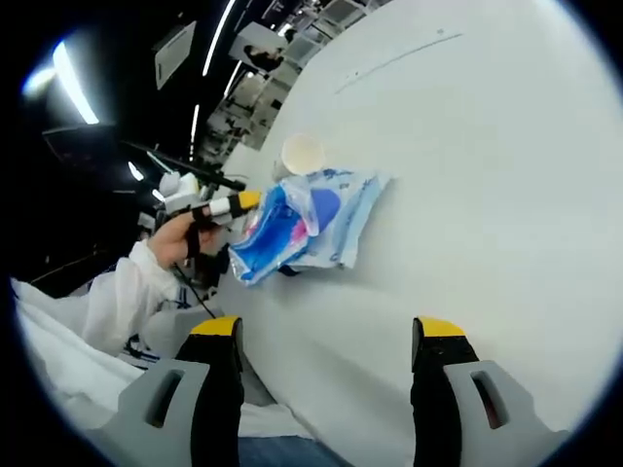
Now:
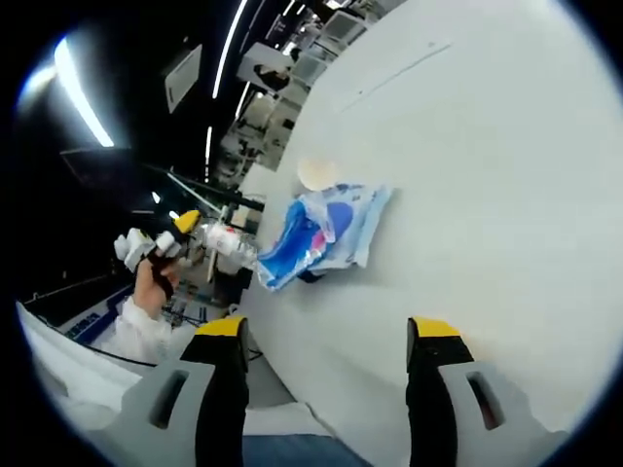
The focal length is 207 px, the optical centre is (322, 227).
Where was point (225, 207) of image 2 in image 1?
[204, 188]
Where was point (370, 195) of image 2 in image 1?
[360, 183]
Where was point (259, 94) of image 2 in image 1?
[249, 74]
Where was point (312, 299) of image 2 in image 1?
[293, 294]
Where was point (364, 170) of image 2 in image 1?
[355, 155]
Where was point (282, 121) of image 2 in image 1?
[271, 101]
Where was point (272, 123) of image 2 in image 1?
[260, 103]
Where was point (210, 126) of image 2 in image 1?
[198, 104]
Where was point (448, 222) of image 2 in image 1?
[451, 223]
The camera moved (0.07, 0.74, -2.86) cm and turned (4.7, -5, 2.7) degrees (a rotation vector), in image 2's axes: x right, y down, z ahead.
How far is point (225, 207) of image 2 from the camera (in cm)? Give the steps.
Match in image 1: (204, 188)
Lens distortion: too large to triangulate
Estimated depth ≈ 65.4 cm
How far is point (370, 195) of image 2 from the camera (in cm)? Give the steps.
Match in image 1: (360, 183)
Lens distortion: small
With the camera's turn undone = (360, 183) rotated by (-4.7, 5, -2.7) degrees = (377, 198)
Disparity in x = 377 − 370 = 7 px, too small to triangulate
Estimated depth ≈ 23.3 cm
